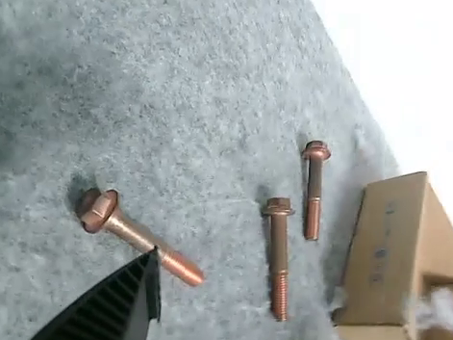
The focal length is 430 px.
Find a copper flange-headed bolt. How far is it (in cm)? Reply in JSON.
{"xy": [277, 208], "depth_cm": 26.5}
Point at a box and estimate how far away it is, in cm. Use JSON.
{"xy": [408, 251], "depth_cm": 30.7}
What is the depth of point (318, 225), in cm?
32.1
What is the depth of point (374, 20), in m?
0.401
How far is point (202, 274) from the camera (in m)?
0.216
